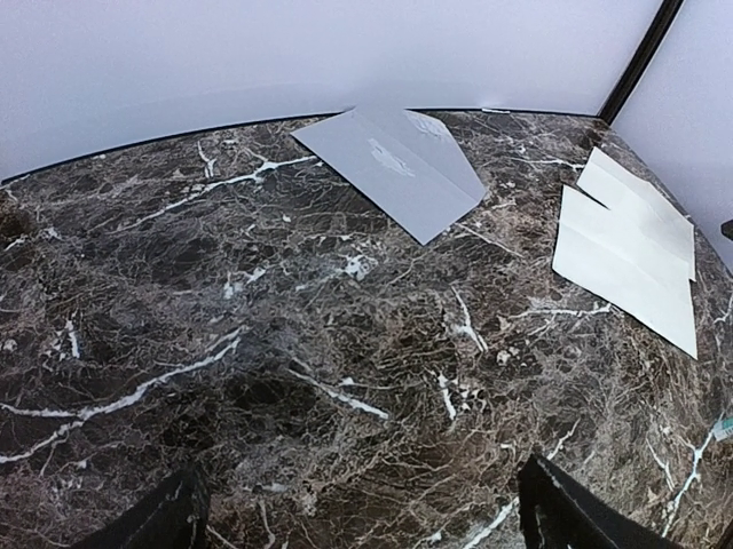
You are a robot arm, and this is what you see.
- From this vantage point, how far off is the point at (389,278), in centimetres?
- About 36.4 centimetres
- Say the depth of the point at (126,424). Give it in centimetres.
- About 24.6 centimetres
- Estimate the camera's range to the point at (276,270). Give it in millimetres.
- About 348 millimetres
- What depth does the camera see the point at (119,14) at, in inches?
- About 11.8 inches
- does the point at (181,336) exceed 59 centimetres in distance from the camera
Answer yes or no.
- No
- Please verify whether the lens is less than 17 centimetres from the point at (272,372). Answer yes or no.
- No
